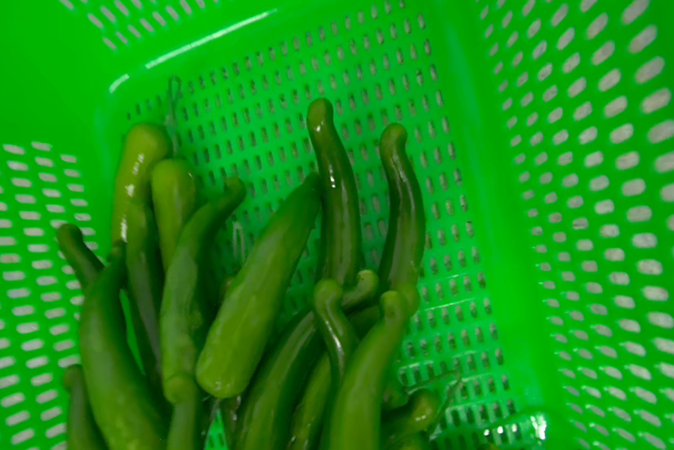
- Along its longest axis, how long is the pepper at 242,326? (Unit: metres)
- 0.093 metres
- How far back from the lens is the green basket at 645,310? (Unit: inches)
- 4.4 inches
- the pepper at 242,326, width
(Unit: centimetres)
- 1.9 centimetres
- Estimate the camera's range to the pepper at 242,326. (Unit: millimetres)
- 134 millimetres
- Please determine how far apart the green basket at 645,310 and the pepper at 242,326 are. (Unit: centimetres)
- 13.0 centimetres
